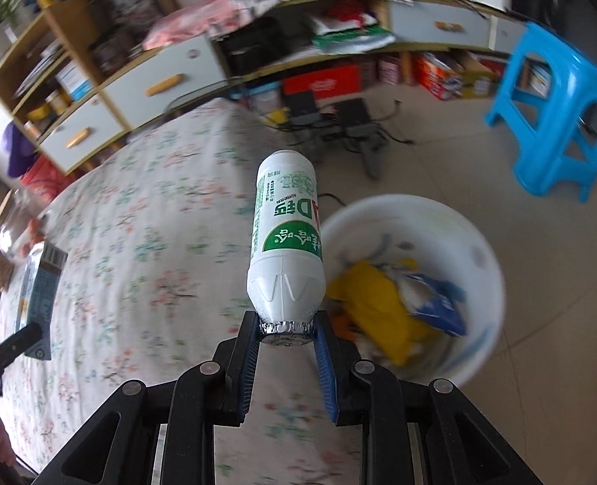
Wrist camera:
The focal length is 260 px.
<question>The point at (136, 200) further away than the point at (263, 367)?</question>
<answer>yes</answer>
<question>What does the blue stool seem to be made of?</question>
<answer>Plastic</answer>
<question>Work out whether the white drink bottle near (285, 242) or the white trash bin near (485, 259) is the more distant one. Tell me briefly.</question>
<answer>The white trash bin is more distant.</answer>
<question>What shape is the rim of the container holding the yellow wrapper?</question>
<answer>Round</answer>
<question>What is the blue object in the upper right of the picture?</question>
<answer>A stool</answer>
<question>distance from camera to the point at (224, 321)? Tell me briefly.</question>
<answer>It's about 0.199 metres away.</answer>
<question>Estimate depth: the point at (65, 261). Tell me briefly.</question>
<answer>The camera is 0.290 metres from the point at (65, 261).</answer>
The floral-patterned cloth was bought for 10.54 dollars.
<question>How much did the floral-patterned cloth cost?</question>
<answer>10.54 dollars</answer>
